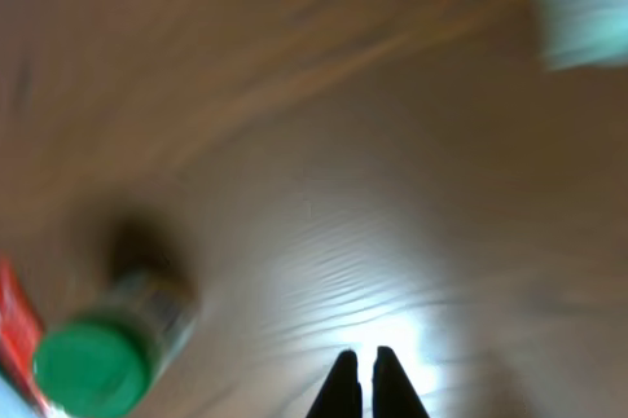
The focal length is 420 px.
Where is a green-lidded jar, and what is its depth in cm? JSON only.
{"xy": [102, 357], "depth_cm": 21.9}
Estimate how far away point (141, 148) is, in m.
0.278
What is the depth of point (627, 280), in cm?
29.6
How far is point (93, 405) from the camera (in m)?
0.217
